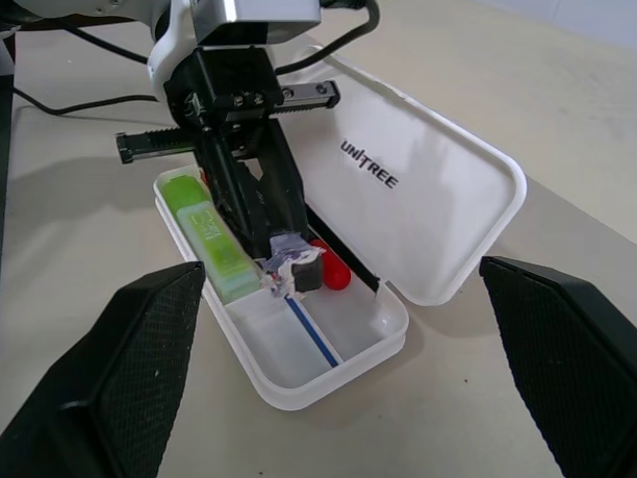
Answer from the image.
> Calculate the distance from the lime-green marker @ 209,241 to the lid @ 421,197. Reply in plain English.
Approximately 127 mm.
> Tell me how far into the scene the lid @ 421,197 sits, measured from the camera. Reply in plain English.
Roughly 222 mm from the viewpoint.
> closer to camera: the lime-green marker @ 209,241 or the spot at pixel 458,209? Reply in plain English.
The spot at pixel 458,209 is nearer.
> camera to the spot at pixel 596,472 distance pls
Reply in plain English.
Roughly 63 mm.
